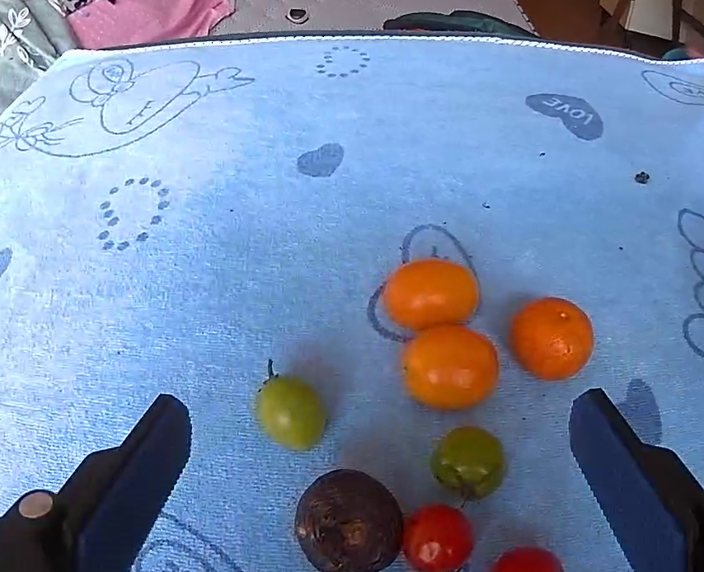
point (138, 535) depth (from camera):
3.2 inches
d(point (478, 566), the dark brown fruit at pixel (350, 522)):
2.3 inches
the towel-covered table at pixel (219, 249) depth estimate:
11.1 inches
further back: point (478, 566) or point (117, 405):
point (117, 405)
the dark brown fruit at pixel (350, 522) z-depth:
6.6 inches
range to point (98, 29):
36.5 inches
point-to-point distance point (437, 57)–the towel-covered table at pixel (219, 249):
12.2 inches
